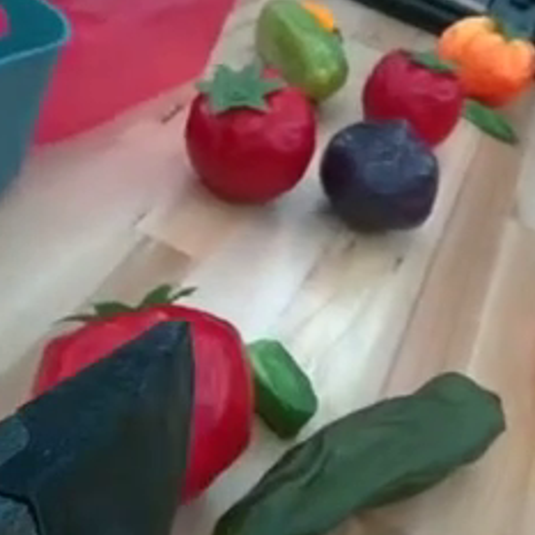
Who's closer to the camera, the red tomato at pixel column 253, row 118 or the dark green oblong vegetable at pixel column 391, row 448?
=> Going with the dark green oblong vegetable.
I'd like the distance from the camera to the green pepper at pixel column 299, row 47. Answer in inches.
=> About 19.5 inches from the camera.
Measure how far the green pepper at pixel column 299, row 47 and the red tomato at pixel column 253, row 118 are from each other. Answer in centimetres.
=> About 15.7 centimetres, straight-line.
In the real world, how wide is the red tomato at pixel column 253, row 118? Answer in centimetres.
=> Somewhere near 6.4 centimetres.
